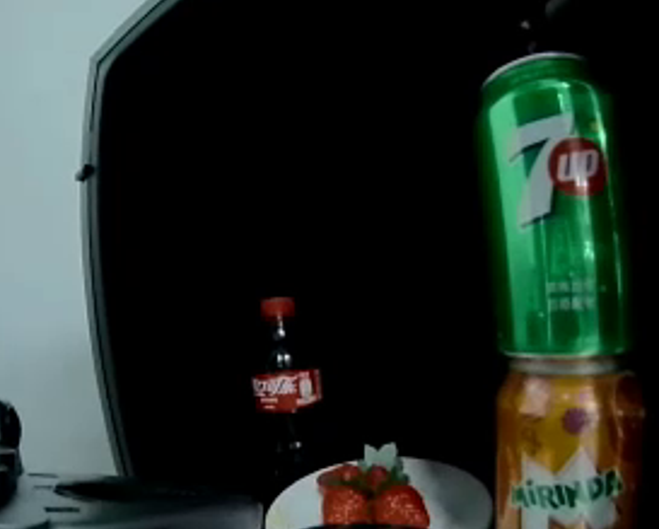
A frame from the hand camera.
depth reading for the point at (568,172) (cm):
10.3
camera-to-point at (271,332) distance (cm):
29.8
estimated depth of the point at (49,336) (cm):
44.8
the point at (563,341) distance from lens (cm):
9.8
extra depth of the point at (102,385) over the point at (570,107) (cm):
12.2
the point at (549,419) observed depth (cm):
9.8
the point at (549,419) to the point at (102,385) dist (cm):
26.8
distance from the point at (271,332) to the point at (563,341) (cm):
23.6
